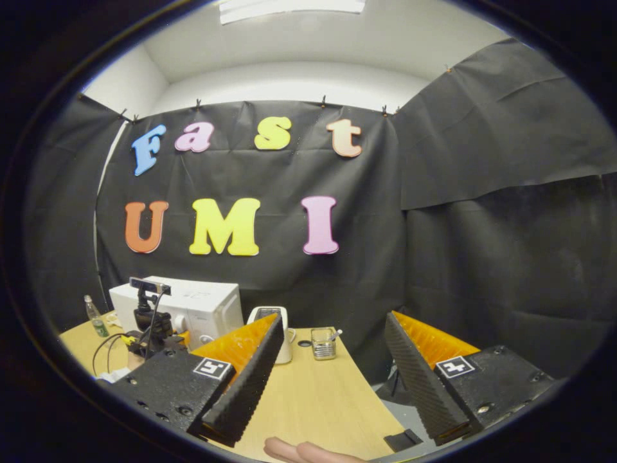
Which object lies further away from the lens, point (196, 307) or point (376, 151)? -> My answer is point (376, 151).
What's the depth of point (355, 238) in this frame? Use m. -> That's 0.999 m.
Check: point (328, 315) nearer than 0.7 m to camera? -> no
